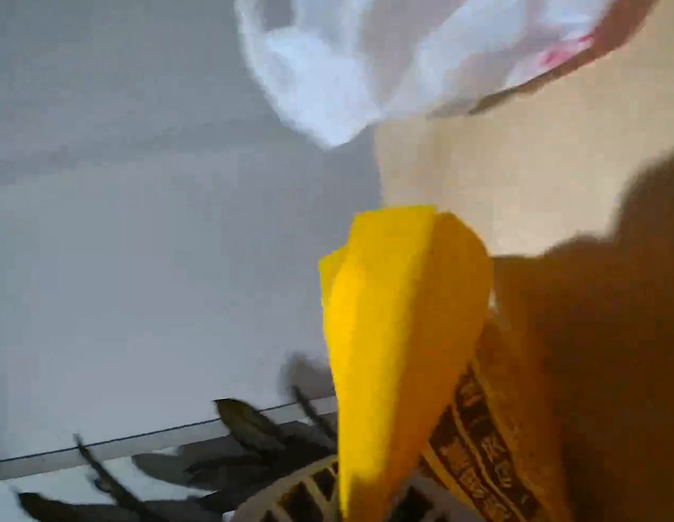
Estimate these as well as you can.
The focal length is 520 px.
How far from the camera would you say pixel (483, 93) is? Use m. 0.21 m.
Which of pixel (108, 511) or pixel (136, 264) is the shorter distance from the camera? Pixel (108, 511).
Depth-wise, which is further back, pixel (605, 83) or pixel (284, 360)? Pixel (284, 360).
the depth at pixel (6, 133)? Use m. 1.28 m.
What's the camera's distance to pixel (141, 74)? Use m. 1.34 m.
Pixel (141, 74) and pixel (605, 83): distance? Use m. 1.38 m.
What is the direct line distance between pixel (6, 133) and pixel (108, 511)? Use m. 0.99 m.
